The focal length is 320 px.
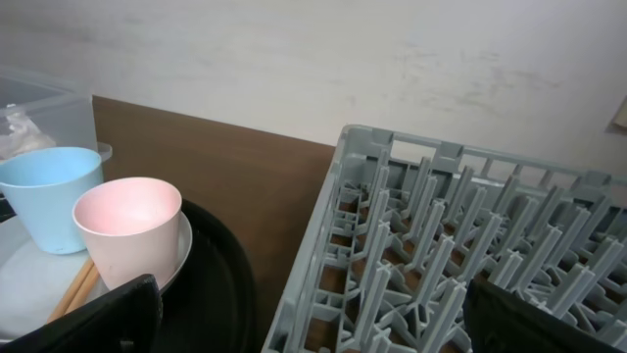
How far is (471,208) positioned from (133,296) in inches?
15.30

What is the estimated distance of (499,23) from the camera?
0.49 meters

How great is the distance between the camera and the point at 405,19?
51.3cm

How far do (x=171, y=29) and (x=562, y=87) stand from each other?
0.70m

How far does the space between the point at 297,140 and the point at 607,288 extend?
1.647 ft

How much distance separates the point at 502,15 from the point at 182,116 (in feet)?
2.01

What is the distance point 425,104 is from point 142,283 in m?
0.56

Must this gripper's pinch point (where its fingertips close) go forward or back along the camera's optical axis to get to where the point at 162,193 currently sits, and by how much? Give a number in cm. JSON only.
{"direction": "forward", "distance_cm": 18.4}

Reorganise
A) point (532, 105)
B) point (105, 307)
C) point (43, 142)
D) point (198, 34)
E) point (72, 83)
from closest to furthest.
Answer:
point (105, 307), point (43, 142), point (72, 83), point (532, 105), point (198, 34)

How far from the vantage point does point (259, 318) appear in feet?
0.87

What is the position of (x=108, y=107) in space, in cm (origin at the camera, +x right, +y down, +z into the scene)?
(-43.0, -14.5, 67.0)

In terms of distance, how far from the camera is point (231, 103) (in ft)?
2.13

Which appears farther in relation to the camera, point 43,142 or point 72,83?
point 72,83

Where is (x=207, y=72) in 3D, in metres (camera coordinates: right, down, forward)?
(-0.206, -0.206, 0.632)

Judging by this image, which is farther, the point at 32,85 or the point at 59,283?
the point at 32,85

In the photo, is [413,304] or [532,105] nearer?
[413,304]

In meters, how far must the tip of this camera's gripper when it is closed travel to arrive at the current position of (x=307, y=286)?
0.13

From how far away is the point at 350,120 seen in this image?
23.93 inches

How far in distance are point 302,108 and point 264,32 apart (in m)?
0.15

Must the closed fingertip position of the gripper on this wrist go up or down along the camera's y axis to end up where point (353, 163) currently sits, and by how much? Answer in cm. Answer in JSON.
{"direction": "up", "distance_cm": 5.3}

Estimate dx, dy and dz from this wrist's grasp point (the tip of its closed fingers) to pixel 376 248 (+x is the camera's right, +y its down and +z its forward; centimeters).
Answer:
(5.8, 2.9, 18.5)

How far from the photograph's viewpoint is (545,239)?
1.032 feet

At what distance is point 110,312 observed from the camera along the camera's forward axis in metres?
0.07

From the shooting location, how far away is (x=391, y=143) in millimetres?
453

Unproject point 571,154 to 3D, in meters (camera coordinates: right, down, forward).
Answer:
(0.453, -0.037, 0.547)

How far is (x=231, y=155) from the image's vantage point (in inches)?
21.61

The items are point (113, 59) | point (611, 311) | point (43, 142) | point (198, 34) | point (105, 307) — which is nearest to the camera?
point (105, 307)
